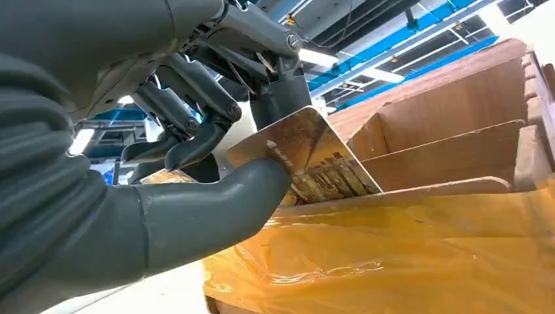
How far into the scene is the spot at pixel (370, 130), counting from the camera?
It's roughly 0.202 m from the lens.

